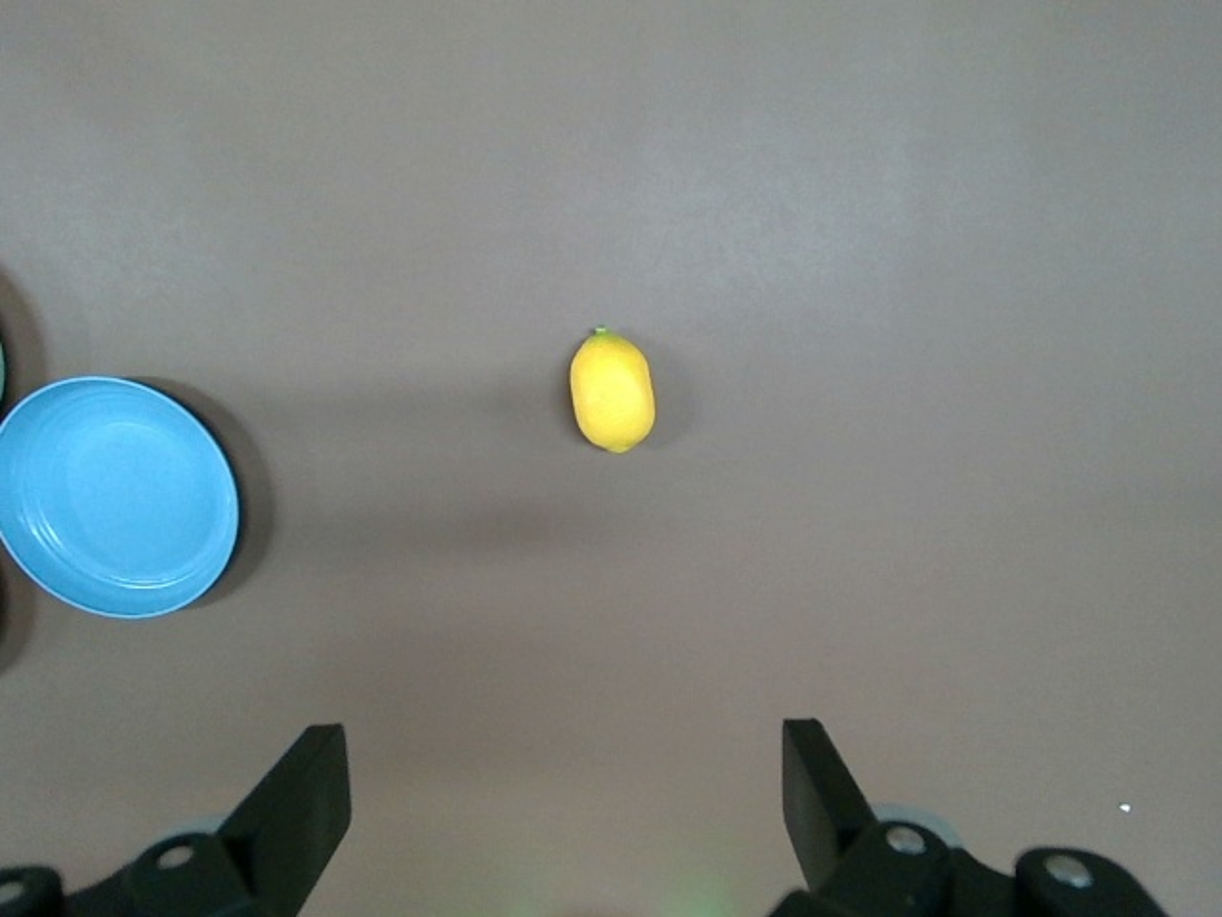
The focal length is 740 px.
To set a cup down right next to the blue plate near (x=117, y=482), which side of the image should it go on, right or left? left
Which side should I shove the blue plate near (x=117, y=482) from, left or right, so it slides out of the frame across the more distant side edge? left
